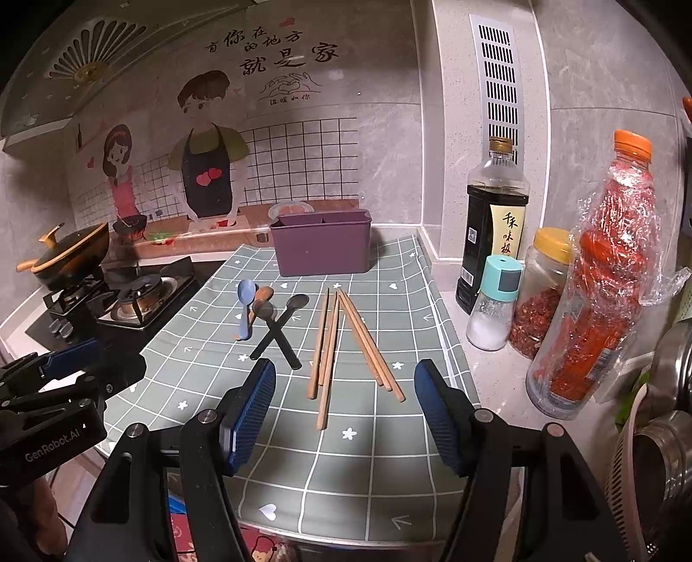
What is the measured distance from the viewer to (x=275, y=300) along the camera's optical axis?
0.452m

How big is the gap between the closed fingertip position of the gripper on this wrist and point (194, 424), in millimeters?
79

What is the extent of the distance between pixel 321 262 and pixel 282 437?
0.346 metres

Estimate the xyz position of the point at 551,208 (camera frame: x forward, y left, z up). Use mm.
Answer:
(337, -354, 146)

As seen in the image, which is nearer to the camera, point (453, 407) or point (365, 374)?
point (453, 407)

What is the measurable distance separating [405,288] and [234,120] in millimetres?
561

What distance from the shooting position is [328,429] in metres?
0.237

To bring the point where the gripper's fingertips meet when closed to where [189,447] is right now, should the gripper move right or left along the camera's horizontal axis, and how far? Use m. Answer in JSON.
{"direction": "left", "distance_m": 0.046}

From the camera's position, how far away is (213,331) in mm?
380

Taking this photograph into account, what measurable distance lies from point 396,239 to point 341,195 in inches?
6.60

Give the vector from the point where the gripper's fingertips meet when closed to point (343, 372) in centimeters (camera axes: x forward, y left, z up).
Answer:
(17.5, 0.3, -5.7)

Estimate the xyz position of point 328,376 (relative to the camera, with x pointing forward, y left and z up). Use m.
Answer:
(0.293, 0.019, -0.094)

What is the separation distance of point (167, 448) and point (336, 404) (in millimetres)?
221

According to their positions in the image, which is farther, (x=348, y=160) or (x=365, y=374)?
(x=348, y=160)

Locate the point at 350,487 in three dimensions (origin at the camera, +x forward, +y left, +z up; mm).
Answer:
(175, -4, -159)

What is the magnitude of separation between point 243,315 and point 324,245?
0.194 metres

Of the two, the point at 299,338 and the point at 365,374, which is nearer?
the point at 365,374

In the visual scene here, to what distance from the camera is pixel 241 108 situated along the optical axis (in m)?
0.490

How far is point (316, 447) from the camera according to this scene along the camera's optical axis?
0.219 meters

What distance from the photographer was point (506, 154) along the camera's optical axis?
271 mm

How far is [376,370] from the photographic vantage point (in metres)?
0.299

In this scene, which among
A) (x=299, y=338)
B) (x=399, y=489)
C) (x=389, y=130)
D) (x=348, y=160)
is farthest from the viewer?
(x=348, y=160)

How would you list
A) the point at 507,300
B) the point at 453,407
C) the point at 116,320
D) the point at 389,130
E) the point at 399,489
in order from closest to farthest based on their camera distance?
the point at 453,407, the point at 399,489, the point at 507,300, the point at 116,320, the point at 389,130

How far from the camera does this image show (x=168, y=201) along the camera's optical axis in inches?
24.82

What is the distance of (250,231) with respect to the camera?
65.1 centimetres

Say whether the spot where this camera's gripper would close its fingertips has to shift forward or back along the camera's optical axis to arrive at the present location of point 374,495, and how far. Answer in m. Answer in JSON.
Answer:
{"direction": "forward", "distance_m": 0.038}

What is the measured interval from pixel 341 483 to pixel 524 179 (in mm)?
410
